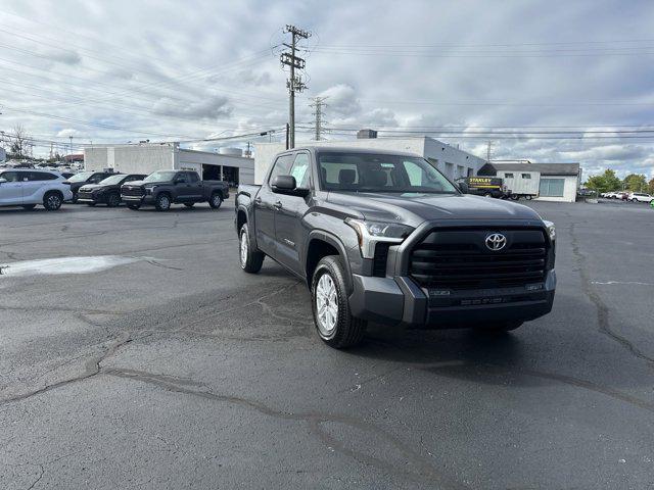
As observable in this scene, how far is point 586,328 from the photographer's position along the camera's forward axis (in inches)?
209

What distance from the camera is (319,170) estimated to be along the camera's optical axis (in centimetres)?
527

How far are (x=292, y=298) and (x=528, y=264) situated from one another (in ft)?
10.2

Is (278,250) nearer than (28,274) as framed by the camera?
Yes

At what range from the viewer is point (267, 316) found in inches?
213

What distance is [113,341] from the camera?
4.52 metres

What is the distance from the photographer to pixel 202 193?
22.2 m

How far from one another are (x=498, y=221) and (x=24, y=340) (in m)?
4.41

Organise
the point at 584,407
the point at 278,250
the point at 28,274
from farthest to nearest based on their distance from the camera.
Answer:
the point at 28,274 → the point at 278,250 → the point at 584,407

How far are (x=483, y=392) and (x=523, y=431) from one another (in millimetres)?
545

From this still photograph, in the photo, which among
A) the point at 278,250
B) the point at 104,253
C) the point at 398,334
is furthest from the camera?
the point at 104,253

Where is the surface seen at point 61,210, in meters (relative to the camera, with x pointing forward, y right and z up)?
(19.69, -10.91, 1.41)

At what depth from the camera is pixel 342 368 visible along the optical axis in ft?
13.2

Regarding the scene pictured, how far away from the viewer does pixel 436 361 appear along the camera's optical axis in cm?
420

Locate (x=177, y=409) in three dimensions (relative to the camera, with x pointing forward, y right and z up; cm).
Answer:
(327, -102, -113)

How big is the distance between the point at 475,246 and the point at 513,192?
6026cm

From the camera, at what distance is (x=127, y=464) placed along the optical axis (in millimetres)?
2658

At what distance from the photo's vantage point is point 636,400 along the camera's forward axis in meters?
3.57

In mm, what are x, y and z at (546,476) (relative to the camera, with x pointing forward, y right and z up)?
(2652, 1215, -1283)

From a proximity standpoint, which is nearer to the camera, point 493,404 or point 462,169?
point 493,404

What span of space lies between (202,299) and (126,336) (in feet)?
4.90

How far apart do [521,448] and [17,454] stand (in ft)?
9.67

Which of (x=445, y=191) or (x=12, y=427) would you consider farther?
(x=445, y=191)
